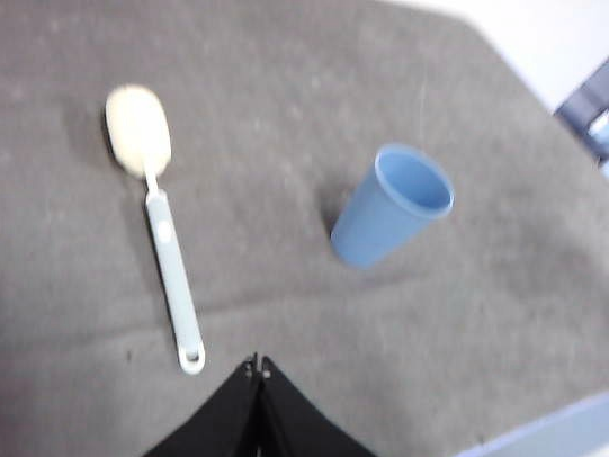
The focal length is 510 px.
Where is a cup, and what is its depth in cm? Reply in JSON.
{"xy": [387, 216], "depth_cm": 45.5}
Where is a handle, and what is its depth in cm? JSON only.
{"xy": [189, 346], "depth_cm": 39.2}
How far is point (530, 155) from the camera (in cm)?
83.3
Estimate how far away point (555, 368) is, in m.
0.558
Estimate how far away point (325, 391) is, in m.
0.428
